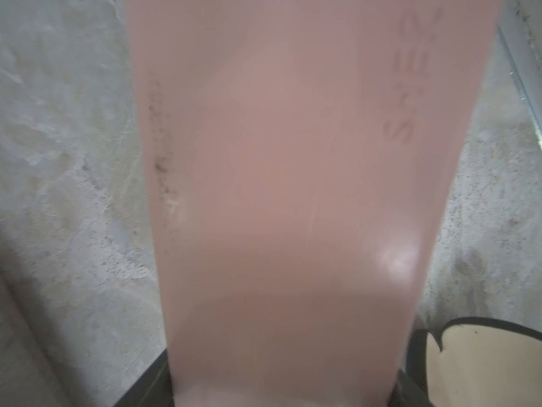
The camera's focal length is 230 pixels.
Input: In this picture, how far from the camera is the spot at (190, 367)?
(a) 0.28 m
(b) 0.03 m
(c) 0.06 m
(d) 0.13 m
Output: (c)
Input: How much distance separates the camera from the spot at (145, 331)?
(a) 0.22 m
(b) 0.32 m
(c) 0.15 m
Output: (c)
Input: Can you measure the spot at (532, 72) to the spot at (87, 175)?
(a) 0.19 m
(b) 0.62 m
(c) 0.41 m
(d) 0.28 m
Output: (d)
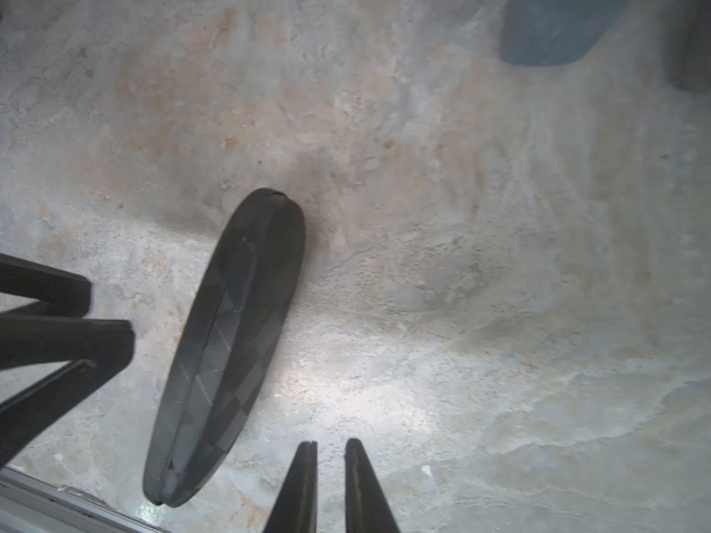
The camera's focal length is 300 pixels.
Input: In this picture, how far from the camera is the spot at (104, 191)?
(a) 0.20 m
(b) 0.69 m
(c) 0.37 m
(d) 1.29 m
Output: (a)
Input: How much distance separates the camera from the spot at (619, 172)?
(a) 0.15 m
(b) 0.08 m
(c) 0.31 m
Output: (a)
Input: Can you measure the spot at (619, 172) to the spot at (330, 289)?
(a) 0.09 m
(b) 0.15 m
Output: (b)
